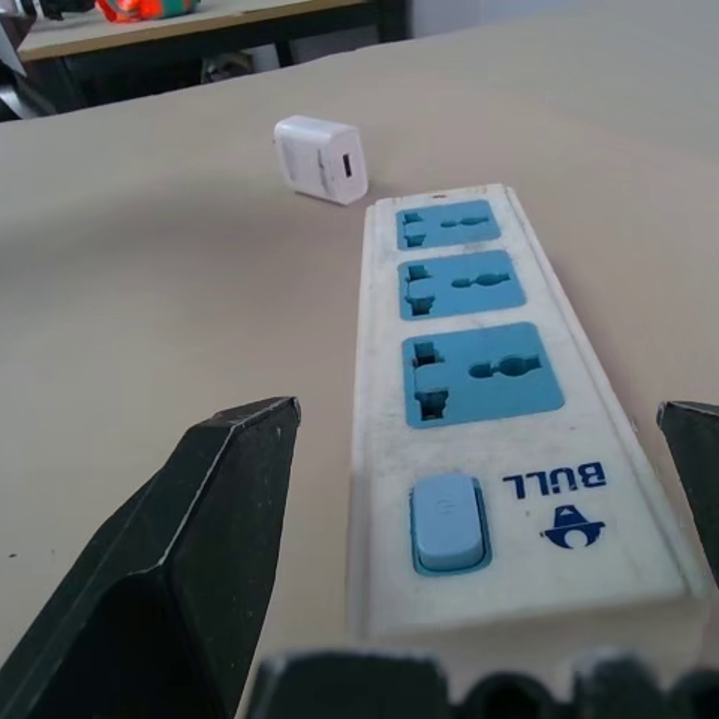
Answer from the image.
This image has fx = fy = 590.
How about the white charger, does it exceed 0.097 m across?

No.

